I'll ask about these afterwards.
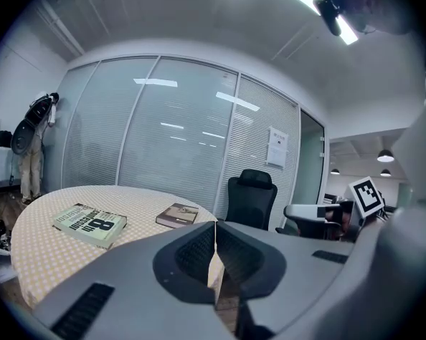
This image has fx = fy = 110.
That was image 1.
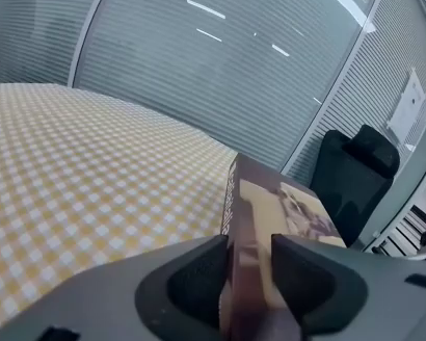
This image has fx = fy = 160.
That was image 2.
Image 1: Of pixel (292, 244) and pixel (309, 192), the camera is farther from pixel (309, 192).
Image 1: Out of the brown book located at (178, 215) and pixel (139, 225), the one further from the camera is the brown book located at (178, 215).
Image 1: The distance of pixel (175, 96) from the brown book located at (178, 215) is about 116.8 centimetres.
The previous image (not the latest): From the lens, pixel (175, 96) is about 101.3 centimetres away.
